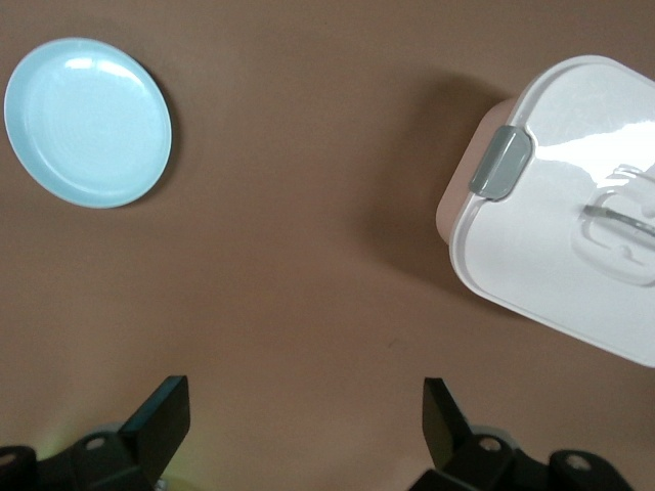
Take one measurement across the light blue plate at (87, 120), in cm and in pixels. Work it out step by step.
Physical size ≈ 18.7 cm
Edges: (87, 39), (87, 206)
Apparent size = 206 - 39 = 167 px
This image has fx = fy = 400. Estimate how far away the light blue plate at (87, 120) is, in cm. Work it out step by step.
Depth = focal length · physical size / apparent size = 400 · 18.7 / 167 = 44.8 cm
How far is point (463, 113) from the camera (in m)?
0.49
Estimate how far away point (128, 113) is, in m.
0.47
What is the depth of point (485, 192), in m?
0.36
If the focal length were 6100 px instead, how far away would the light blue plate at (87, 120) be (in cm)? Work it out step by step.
Depth = focal length · physical size / apparent size = 6100 · 18.7 / 167 = 683.1 cm
